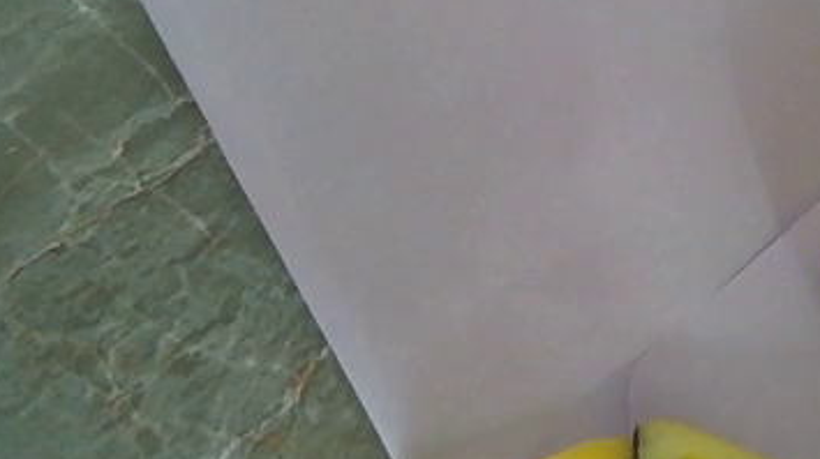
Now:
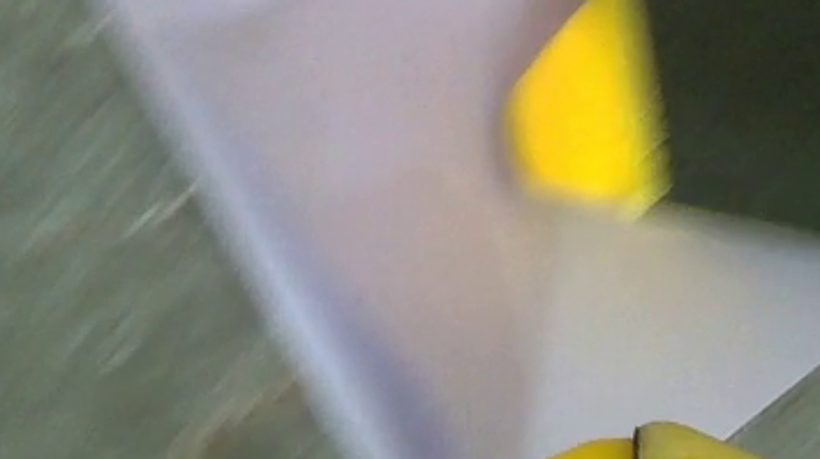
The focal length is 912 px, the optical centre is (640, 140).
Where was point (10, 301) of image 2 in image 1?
out of view
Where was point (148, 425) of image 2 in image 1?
out of view
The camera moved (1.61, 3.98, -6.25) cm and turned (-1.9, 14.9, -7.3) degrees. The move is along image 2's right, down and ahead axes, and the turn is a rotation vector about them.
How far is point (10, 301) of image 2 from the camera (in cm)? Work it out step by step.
Same point in image 1: out of view, so can't triangulate
Estimated depth ~ 12.4 cm
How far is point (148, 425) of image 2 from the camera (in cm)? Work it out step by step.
Same point in image 1: out of view, so can't triangulate
Estimated depth ~ 12.5 cm
